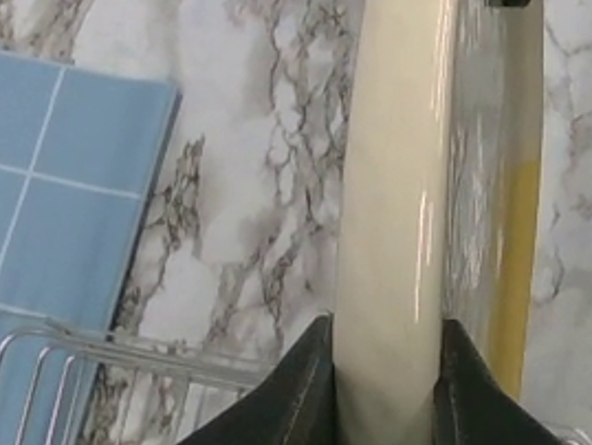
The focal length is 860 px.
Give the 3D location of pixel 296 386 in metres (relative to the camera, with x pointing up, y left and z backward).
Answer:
(-0.021, 0.000, -0.110)

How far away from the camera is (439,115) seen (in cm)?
11.0

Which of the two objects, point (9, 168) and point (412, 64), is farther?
point (9, 168)

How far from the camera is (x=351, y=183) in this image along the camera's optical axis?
118 mm

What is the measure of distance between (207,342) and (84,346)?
0.071m

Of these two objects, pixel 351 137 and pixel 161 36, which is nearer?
pixel 351 137

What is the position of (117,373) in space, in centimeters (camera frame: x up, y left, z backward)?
(-8.9, 10.3, -52.7)

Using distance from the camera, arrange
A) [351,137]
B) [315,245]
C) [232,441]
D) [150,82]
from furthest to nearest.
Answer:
[150,82]
[315,245]
[351,137]
[232,441]

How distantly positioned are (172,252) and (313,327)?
1.314ft

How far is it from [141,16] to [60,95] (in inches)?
2.80

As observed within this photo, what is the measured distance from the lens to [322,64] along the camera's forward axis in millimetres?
534

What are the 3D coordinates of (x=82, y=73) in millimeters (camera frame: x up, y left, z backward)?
(93, 132, -567)

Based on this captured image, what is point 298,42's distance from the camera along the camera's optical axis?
0.540 metres

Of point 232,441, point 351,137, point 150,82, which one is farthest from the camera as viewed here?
point 150,82

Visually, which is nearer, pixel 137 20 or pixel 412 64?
pixel 412 64

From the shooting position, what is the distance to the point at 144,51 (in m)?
0.562

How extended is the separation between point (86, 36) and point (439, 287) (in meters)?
0.498

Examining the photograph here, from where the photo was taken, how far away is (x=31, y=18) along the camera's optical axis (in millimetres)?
583

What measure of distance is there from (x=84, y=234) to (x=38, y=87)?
0.103 m

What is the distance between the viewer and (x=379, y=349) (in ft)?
0.375

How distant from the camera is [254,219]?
526 mm

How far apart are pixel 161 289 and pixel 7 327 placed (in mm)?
96

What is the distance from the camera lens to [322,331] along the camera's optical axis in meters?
0.137
